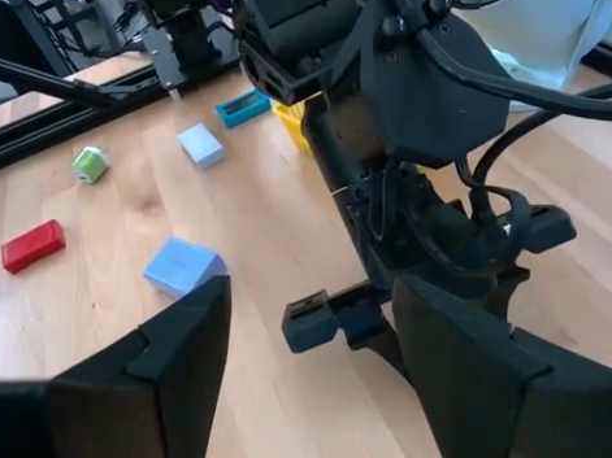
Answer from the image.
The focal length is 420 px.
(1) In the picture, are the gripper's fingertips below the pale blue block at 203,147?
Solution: Yep.
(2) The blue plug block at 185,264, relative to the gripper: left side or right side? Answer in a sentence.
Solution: To center on the blue plug block at 185,264, the arm must translate left.
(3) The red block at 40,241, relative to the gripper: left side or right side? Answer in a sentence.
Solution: To center on the red block at 40,241, the arm must translate left.
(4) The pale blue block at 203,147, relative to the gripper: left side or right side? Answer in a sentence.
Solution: To center on the pale blue block at 203,147, the arm must translate left.
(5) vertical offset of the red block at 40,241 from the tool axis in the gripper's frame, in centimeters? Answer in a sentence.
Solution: For the arm to point straight at the red block at 40,241, its up/down shift in the gripper's own frame is 11.9cm down.
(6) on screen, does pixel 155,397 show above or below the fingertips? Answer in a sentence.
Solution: In the camera image, pixel 155,397 is below the fingertips.
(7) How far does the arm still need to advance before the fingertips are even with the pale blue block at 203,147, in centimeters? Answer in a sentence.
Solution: In the gripper's forward direction, the gap from the tips to the pale blue block at 203,147 measures 38.5cm.
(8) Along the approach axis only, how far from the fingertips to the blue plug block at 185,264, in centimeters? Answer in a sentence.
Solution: Counting only the direction the gripper points, the blue plug block at 185,264 is ahead of the jaw tips by 23.5cm.
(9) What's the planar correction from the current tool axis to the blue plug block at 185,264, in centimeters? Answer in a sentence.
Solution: The in-plane displacement from the gripper axis to the blue plug block at 185,264 amounts to 9.2cm to the left and 10.6cm down.
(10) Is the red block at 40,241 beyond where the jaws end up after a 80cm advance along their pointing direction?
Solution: nope
